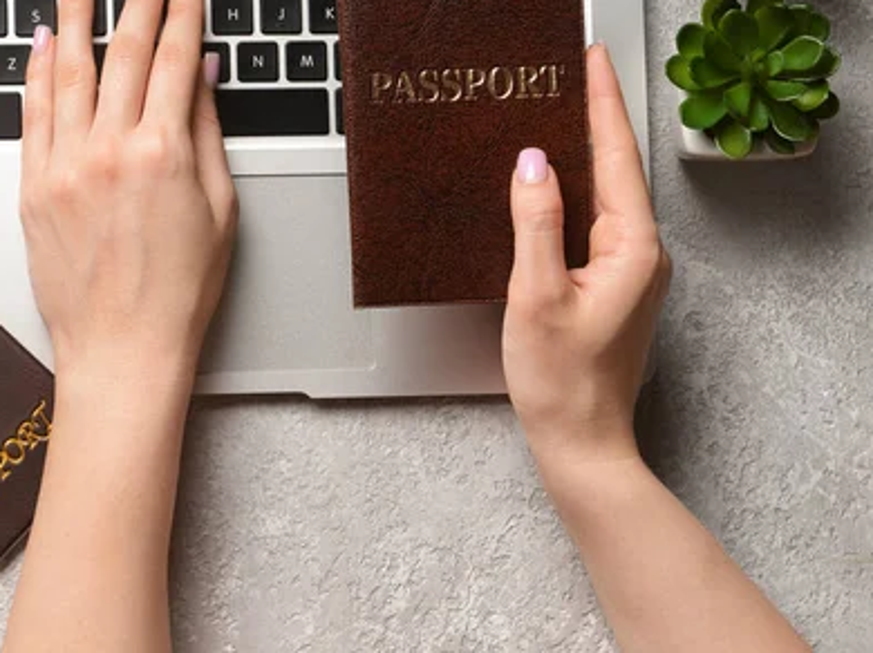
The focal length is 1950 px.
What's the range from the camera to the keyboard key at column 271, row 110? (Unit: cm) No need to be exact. 73 centimeters.
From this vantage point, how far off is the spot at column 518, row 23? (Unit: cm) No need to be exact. 69 centimeters.
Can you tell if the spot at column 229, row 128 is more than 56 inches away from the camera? Nope.
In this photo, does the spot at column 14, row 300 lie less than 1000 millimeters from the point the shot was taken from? Yep.
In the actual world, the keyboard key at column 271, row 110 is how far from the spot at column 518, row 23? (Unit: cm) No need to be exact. 10 centimeters.
